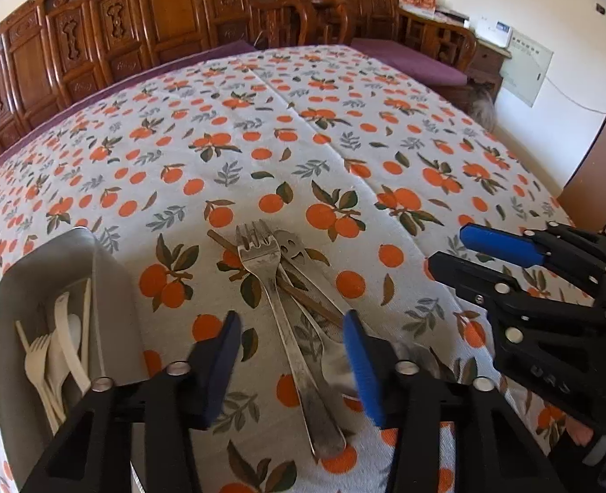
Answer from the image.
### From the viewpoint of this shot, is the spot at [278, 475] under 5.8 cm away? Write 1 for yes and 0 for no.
0

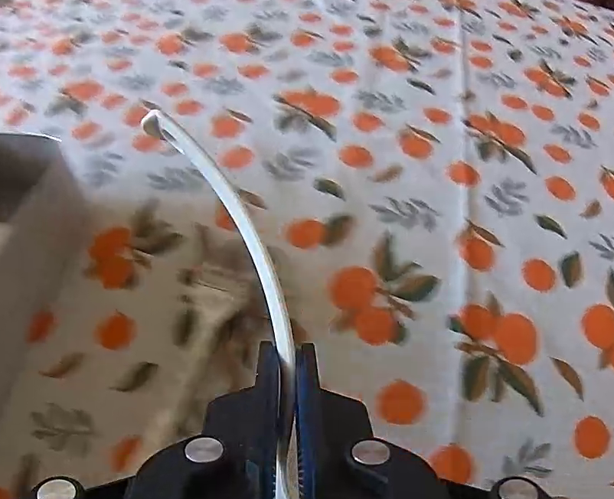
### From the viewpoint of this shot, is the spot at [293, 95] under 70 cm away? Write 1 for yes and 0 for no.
1

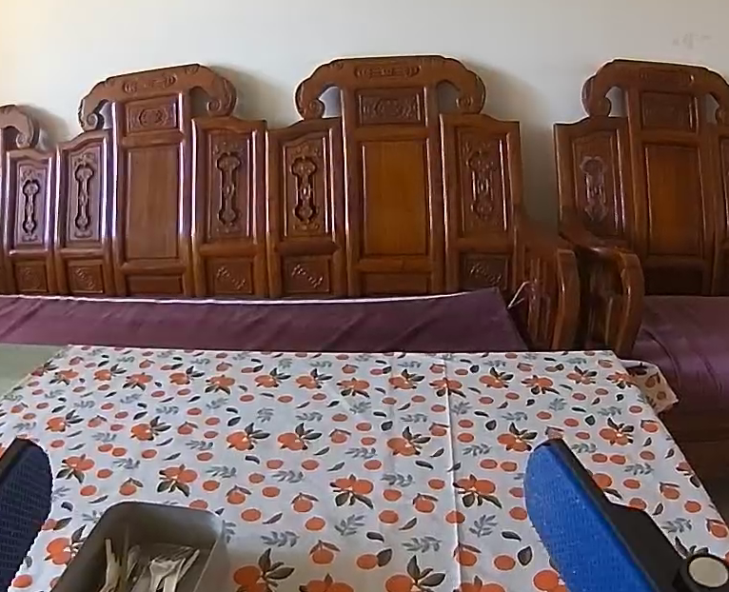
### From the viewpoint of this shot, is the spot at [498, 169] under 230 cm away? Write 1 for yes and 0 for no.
1

